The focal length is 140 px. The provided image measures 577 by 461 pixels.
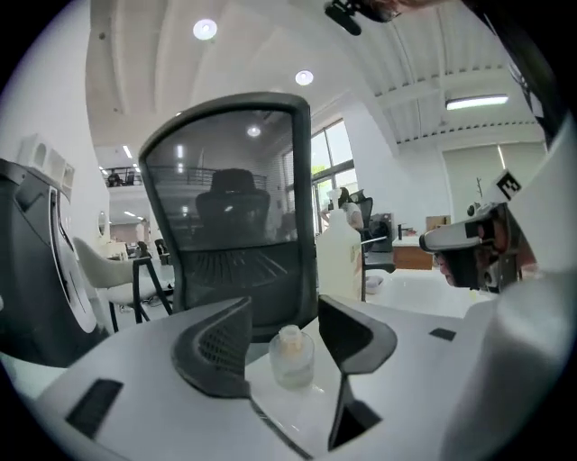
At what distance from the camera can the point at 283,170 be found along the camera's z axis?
263 millimetres

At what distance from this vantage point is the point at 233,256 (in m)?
0.34

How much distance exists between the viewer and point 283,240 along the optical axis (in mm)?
326

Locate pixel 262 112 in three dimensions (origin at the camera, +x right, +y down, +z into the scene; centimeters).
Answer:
(-4.4, -22.0, 20.6)

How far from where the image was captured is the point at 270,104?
7.75 inches

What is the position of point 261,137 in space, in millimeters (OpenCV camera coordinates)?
(-48, -179, 230)

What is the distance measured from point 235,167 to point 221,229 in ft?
0.49

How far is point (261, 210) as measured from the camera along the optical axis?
0.30 meters

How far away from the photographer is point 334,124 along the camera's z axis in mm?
3852

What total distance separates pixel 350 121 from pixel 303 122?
4.72 metres

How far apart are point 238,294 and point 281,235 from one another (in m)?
0.21

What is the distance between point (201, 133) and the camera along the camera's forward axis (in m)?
0.22

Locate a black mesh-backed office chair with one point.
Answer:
(229, 212)

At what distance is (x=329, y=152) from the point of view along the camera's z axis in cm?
425.2

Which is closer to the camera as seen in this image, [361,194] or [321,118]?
[361,194]

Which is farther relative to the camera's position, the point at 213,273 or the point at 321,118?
the point at 321,118

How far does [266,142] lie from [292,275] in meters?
0.31

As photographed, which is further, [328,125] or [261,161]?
[328,125]

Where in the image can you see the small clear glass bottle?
[291, 356]
